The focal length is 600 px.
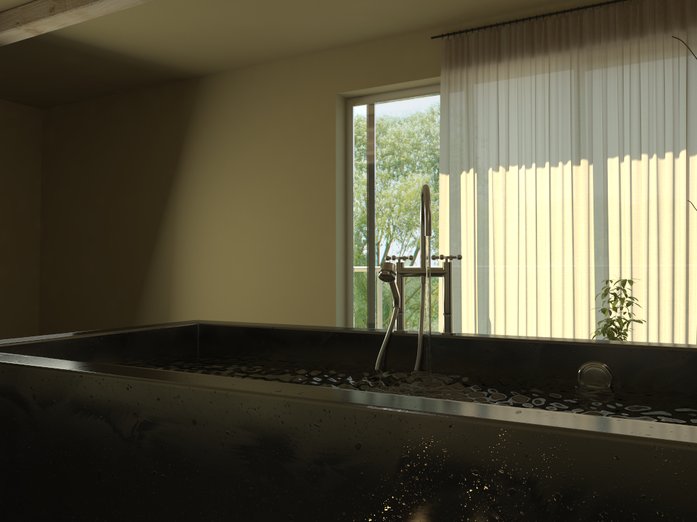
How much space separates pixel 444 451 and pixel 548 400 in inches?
28.1

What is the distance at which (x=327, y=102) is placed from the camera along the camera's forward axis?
4.68 meters

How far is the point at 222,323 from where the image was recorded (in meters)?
2.29

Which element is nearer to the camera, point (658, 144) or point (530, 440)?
point (530, 440)

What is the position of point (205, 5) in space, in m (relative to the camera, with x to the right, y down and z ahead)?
(-0.92, -1.59, 3.89)

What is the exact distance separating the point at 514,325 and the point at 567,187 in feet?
3.08

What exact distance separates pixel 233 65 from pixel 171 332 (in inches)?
133

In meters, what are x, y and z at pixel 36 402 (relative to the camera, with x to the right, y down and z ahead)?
(-0.65, 0.31, 1.25)

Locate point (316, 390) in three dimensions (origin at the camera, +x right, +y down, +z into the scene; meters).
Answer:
(-0.05, 0.23, 1.00)

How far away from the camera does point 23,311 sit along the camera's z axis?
6147 mm

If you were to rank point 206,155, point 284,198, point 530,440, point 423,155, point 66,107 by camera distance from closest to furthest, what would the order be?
1. point 530,440
2. point 423,155
3. point 284,198
4. point 206,155
5. point 66,107

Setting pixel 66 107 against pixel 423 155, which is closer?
pixel 423 155

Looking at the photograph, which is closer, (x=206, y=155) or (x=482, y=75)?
(x=482, y=75)

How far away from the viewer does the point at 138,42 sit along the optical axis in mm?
4508

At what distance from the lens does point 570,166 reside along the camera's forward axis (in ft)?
12.4

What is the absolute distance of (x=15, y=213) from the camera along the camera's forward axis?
20.0ft

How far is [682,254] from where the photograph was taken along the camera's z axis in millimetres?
3466

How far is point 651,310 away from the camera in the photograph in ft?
11.5

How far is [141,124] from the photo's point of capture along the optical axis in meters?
5.65

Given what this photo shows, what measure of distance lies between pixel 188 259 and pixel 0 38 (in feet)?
7.14

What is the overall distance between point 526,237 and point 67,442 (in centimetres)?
320

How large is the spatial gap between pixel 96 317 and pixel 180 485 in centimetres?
528

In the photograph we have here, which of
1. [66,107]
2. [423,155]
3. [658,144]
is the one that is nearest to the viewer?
[658,144]
